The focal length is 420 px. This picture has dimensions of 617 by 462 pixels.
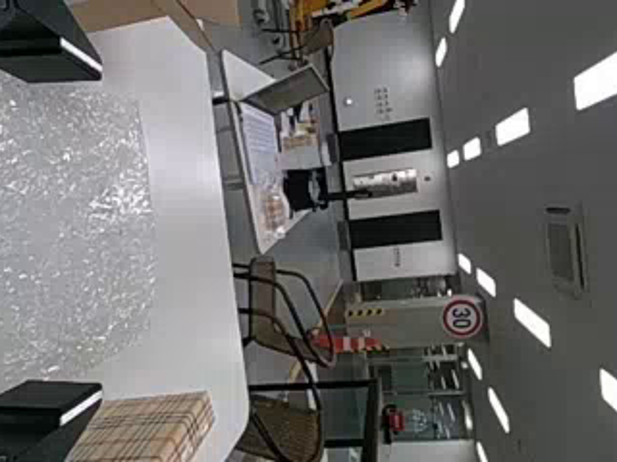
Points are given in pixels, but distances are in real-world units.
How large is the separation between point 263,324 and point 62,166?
5.578ft

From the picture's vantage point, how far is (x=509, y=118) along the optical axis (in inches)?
198.79

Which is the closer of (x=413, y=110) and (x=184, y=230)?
(x=184, y=230)

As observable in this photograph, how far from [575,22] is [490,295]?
15.076 feet

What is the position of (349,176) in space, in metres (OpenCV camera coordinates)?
(0.912, -1.217, 9.280)

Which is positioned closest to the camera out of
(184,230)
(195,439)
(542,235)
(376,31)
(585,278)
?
(195,439)

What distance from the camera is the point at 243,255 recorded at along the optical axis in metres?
3.19

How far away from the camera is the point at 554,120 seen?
3877 millimetres

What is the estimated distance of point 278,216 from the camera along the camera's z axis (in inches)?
52.63

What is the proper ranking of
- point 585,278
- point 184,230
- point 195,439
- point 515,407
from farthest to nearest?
1. point 515,407
2. point 585,278
3. point 184,230
4. point 195,439

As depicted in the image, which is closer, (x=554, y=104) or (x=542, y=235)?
(x=554, y=104)

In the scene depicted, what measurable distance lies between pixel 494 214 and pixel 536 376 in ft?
7.51

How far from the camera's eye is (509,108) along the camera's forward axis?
5036 mm

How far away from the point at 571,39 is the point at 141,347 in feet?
13.53

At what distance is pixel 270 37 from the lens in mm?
4765

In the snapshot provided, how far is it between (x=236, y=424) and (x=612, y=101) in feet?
11.15

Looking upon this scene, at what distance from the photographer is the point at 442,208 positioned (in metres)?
9.06

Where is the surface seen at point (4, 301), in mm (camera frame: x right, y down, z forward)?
(-200, 46, 272)

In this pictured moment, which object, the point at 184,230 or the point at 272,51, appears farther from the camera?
the point at 272,51

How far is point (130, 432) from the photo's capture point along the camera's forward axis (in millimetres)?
318

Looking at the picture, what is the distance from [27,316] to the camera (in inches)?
11.42

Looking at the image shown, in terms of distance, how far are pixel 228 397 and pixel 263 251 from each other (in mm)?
646

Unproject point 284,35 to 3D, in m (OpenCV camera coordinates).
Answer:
(-0.306, -2.477, 5.260)
